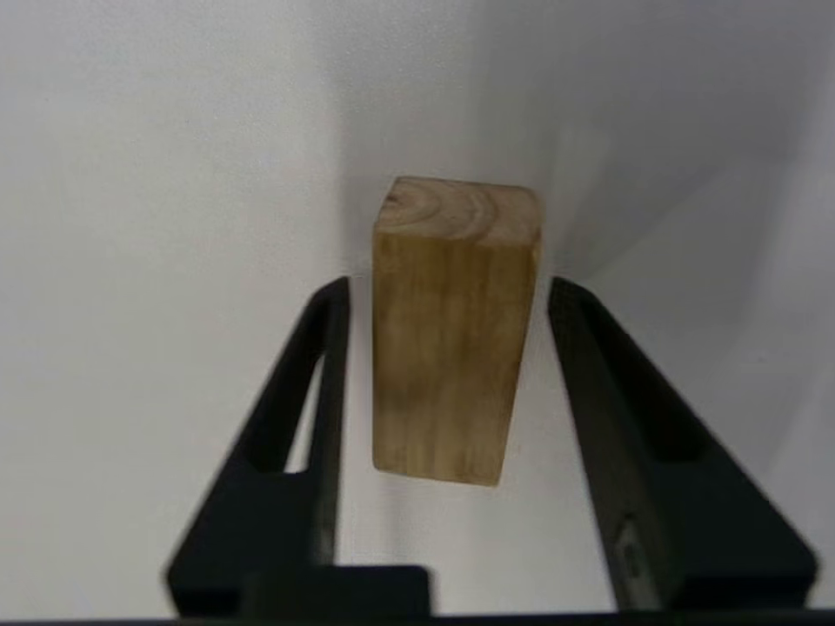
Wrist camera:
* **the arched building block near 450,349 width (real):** 31 mm
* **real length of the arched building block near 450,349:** 69 mm
